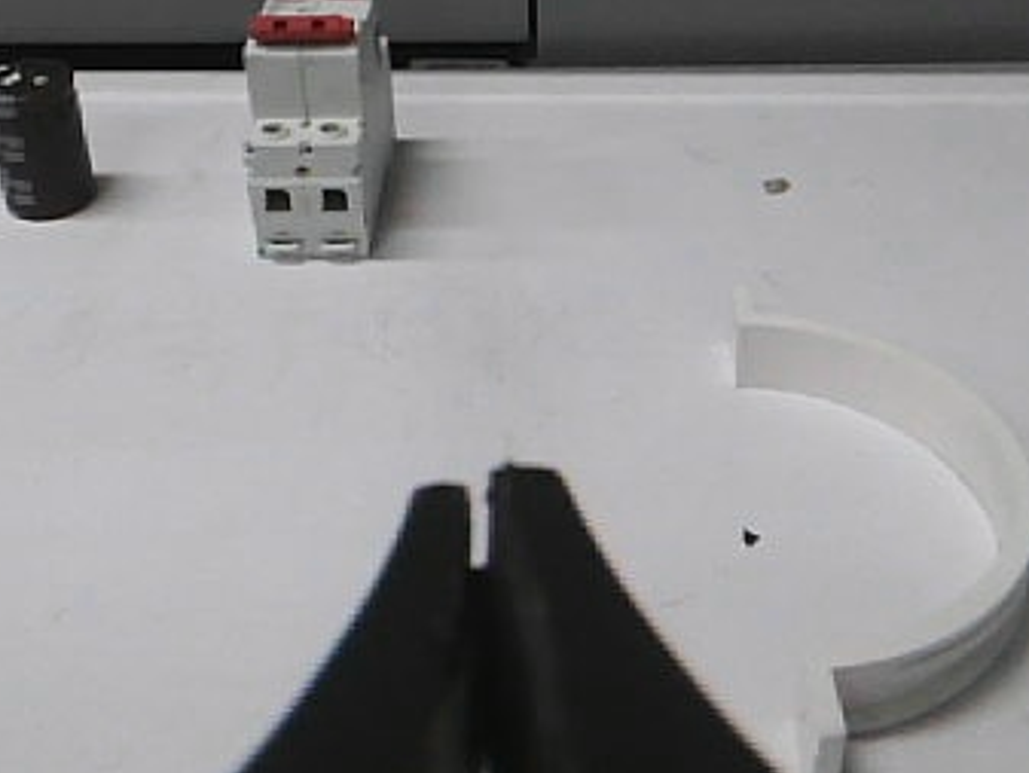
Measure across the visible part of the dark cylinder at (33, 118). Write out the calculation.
Physical span ≈ 5.2 cm
Edge pixels: (20, 63), (57, 217)
Apparent span = sqrt((57 - 20)^2 + (217 - 63)^2) = 158 px
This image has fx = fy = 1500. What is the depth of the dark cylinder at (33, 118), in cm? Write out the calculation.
Distance = focal length * physical span / apparent span = 1500 * 5.2 / 158 = 49.4 cm
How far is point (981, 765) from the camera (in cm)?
30.1
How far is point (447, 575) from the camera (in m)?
0.096
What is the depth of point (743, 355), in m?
0.405
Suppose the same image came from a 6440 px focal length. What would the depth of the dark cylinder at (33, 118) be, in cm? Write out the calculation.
Distance = focal length * physical span / apparent span = 6440 * 5.2 / 158 = 211.9 cm
